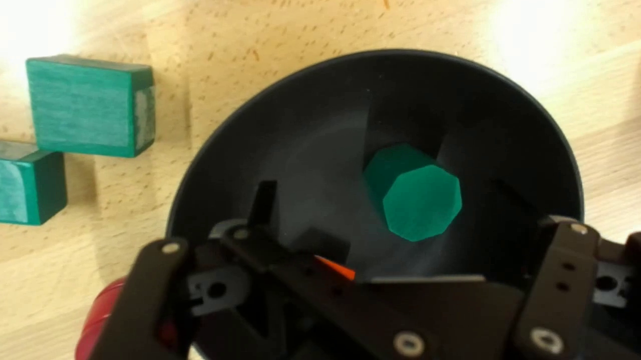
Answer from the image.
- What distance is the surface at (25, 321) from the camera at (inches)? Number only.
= 8.6
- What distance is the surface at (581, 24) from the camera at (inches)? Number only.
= 7.4
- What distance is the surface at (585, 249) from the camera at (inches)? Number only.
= 4.0
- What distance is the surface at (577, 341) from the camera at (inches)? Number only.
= 2.6
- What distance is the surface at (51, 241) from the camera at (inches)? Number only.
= 7.9
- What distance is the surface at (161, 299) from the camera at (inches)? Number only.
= 3.3
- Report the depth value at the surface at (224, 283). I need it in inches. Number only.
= 4.2
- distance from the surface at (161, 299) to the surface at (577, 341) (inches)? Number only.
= 3.3
